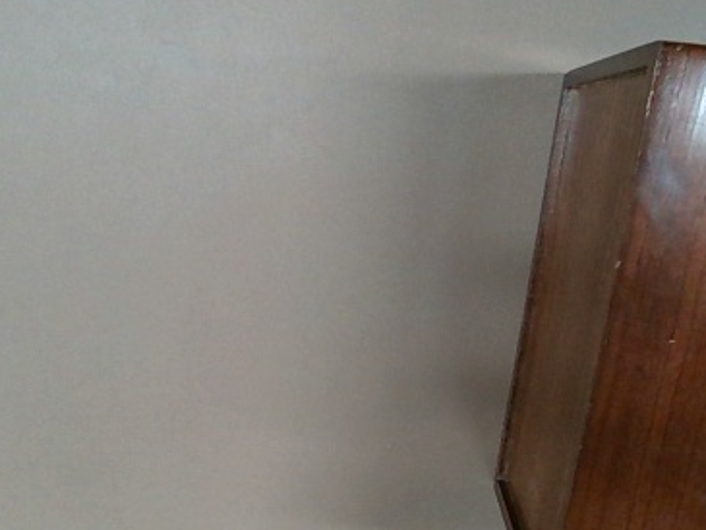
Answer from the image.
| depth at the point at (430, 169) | 60.4 cm |
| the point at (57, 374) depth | 64.7 cm |
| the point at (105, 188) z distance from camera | 61.9 cm |
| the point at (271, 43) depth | 59.5 cm |
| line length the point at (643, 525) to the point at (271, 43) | 43.1 cm |
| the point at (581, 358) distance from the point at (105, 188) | 40.0 cm |
